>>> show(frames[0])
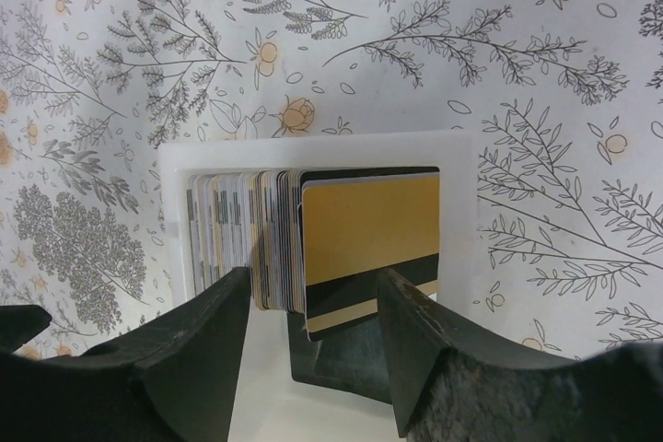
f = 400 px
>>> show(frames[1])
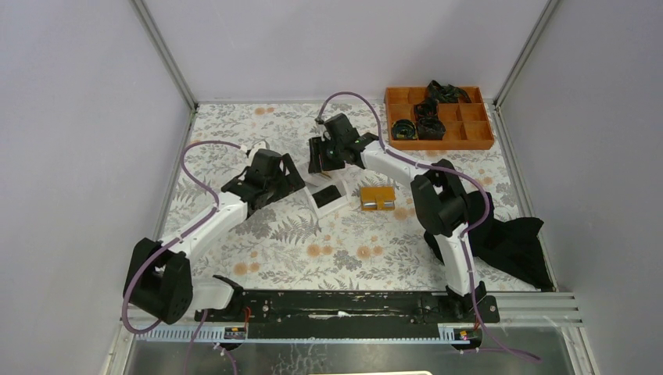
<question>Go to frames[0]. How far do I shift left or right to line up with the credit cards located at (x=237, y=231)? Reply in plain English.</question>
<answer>Something like 2.9 cm to the left.</answer>
